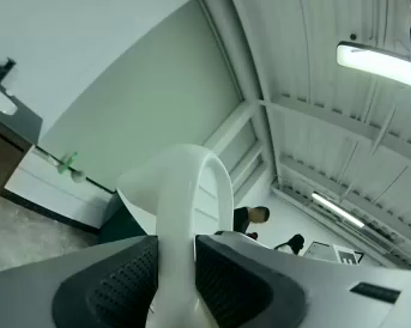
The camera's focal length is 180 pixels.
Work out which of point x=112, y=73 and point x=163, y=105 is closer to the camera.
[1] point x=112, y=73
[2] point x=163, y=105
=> [1] point x=112, y=73
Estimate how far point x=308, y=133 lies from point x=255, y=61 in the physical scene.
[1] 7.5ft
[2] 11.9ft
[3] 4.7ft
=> [3] 4.7ft
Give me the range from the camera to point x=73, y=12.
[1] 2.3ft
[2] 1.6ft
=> [1] 2.3ft
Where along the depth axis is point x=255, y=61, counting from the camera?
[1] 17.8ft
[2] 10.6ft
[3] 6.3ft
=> [3] 6.3ft
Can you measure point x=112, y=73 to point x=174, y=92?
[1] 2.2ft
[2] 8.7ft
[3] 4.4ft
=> [1] 2.2ft
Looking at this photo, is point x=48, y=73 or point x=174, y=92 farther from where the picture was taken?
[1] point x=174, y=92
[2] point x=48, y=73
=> [1] point x=174, y=92
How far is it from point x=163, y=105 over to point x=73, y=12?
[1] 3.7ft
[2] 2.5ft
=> [1] 3.7ft
